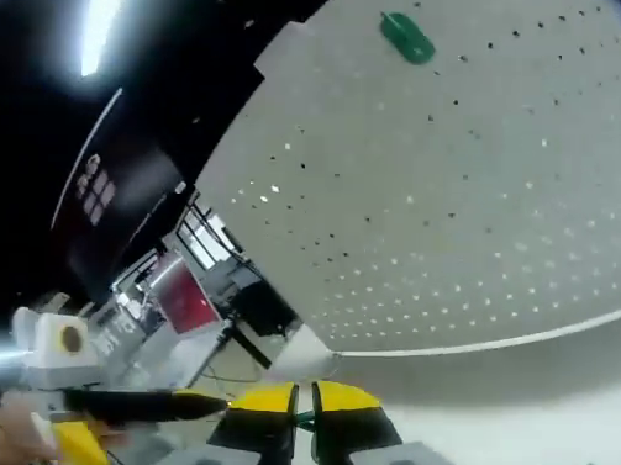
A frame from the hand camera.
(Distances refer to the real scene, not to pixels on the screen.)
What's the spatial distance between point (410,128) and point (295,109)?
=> 10.5 centimeters
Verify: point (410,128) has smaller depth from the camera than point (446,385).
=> Yes
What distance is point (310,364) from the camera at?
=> 45.3 centimeters
